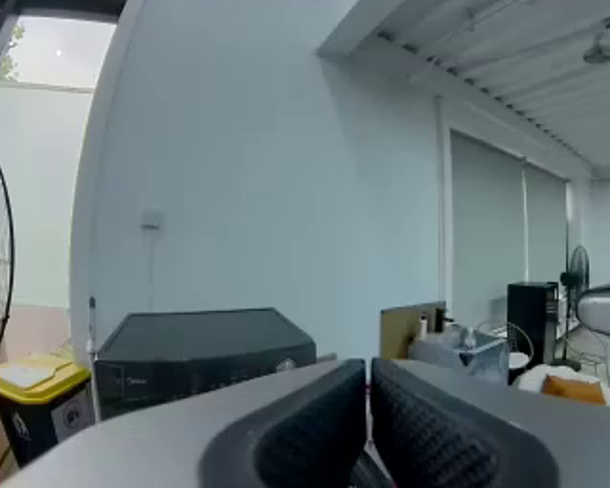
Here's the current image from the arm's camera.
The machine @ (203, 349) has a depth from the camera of 0.84 m.
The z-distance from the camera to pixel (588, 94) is 1.80 m.
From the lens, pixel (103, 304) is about 1.38 m away.
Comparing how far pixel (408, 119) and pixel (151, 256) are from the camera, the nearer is pixel (151, 256).
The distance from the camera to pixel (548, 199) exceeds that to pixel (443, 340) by 1.50 m.
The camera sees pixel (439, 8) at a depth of 1.45 m.
